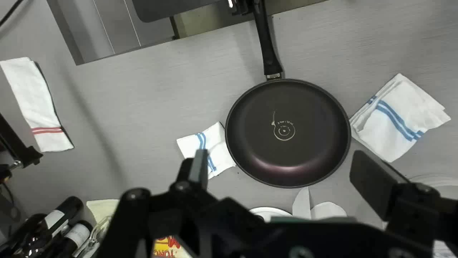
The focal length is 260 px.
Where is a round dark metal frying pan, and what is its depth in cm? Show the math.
Position in the image: (288, 133)
Edges: (225, 136), (301, 80)
Span in pixels = √((301 - 225)² + (136 - 80)²) = 94 px
Physical span ≈ 25.5 cm
Depth = focal length × physical span / span in pixels = 260 × 25.5 / 94 = 70.5 cm
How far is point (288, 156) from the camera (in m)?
0.763
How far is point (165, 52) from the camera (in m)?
0.728
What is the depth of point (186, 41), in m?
0.699
